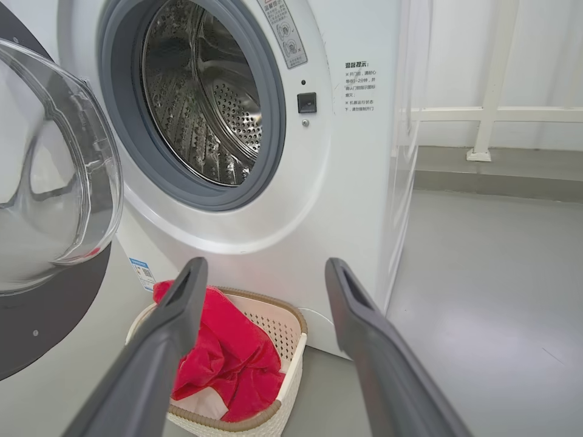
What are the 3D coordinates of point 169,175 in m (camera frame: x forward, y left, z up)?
(0.539, 0.230, 0.081)

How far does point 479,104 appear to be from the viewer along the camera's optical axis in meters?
1.047

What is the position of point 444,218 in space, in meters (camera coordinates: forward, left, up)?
(0.948, -0.449, 0.001)

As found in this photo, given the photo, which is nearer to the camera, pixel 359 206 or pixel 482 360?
pixel 359 206

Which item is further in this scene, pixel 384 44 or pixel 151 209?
pixel 151 209

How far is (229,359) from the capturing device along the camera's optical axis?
0.484 metres

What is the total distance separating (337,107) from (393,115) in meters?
0.056

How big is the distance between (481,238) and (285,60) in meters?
0.765

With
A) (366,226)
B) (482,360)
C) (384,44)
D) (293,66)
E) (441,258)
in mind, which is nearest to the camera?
(384,44)

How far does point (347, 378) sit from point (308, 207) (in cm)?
33.9

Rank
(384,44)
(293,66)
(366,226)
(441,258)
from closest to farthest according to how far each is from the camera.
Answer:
(384,44) → (293,66) → (366,226) → (441,258)

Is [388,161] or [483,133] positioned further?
[483,133]

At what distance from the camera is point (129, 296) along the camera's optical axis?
78.4 centimetres

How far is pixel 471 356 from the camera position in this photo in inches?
22.55

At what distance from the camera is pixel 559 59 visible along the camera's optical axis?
3.074 feet

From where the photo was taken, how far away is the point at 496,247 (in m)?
0.821

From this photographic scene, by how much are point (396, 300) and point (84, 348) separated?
0.728m

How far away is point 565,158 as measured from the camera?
1.049 m

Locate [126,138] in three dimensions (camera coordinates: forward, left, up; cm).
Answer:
(49.8, 29.4, 14.4)

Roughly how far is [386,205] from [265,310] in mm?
301

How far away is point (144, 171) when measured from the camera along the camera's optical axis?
528mm

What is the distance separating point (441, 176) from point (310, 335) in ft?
2.540

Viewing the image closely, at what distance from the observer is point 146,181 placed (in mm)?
547
